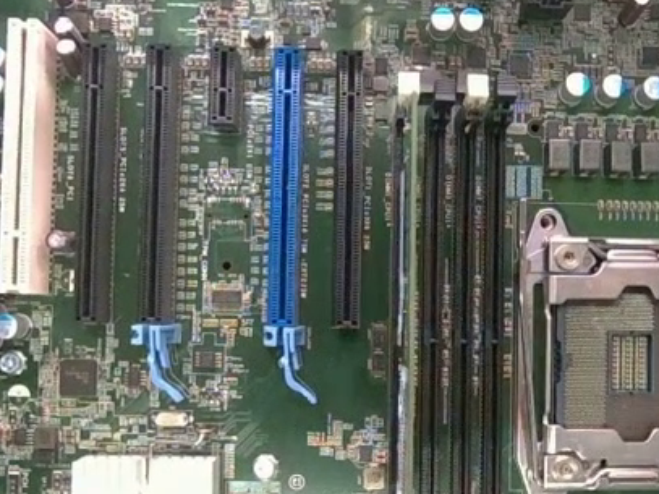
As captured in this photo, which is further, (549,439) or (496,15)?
(496,15)

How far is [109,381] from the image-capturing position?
212mm

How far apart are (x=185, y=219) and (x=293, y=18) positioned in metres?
0.077

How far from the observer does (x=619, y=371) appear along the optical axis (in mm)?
203

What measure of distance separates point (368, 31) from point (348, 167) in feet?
0.157

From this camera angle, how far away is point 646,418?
0.200 metres

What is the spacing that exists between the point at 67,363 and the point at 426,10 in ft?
0.552

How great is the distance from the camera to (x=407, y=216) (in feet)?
0.695

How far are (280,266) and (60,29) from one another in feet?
0.333

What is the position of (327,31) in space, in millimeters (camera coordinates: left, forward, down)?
(0, 223, -73)

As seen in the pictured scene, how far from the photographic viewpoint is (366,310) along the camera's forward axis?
0.692 feet

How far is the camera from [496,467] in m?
0.201

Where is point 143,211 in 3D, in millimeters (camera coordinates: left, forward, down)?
(60, 214, -11)

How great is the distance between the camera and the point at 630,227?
0.211 m

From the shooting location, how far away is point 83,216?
0.209 m

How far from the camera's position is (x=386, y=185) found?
8.50 inches

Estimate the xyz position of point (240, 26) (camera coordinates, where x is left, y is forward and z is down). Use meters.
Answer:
(0.030, 0.224, -0.074)

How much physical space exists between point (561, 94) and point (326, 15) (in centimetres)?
8.4

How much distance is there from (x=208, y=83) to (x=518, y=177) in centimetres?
10.9
